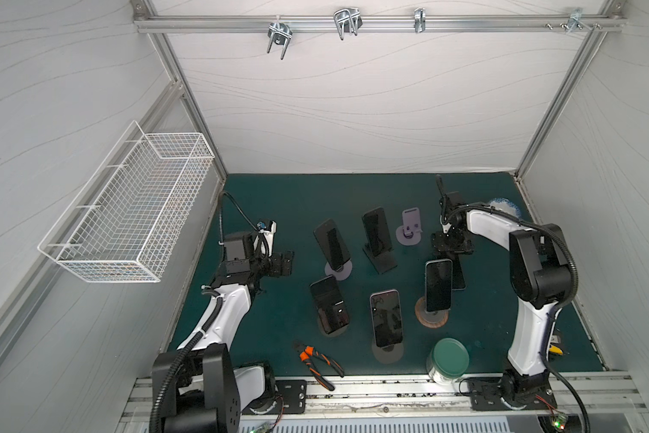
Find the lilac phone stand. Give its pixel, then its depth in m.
(409, 233), 1.007 m
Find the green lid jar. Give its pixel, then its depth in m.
(448, 357), 0.714 m
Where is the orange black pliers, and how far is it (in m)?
(307, 353), 0.811 m
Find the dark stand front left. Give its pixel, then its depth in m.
(340, 330), 0.826 m
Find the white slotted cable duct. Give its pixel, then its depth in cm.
(464, 426), 72.1 cm
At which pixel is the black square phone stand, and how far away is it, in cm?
(383, 259), 99.3 cm
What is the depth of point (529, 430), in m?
0.718
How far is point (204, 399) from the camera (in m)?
0.419
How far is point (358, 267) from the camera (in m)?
0.987
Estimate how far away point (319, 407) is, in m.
0.741
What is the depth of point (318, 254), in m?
0.891
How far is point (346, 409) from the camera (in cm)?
74.1
